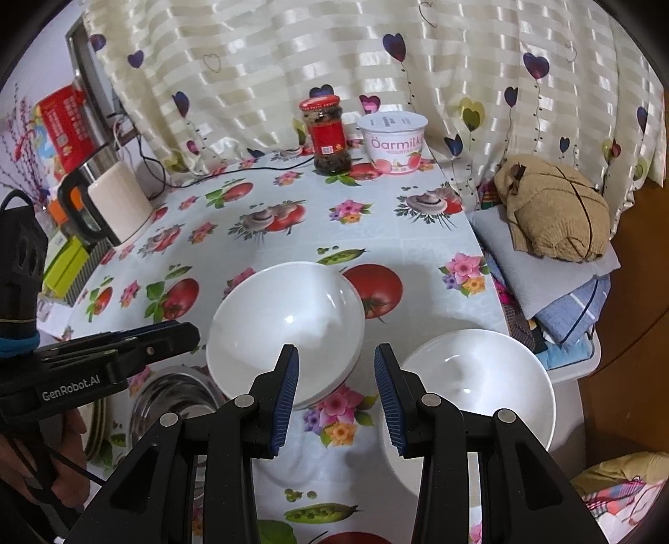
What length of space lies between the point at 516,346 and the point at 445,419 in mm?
103

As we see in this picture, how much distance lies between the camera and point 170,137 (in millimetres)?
455

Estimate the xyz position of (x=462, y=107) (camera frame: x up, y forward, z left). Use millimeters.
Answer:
(371, 394, -270)

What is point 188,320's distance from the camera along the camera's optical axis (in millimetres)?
274

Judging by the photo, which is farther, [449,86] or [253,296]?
[449,86]

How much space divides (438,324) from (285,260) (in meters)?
0.187

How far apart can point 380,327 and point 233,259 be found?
215mm

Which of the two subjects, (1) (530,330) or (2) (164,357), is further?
(1) (530,330)

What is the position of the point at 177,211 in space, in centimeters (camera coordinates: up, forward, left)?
(16.2, 47.8, 34.4)

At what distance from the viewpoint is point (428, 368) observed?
144 mm

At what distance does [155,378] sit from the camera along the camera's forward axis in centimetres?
18.8

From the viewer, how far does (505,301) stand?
17.98 inches

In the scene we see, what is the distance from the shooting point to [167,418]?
2.42 inches

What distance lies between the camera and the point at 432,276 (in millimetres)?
248

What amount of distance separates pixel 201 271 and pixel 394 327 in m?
0.265

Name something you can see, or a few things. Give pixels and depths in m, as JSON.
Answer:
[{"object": "counter", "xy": [292, 234], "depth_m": 0.332}]

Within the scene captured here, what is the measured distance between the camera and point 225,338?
172 millimetres

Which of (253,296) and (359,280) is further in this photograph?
(359,280)
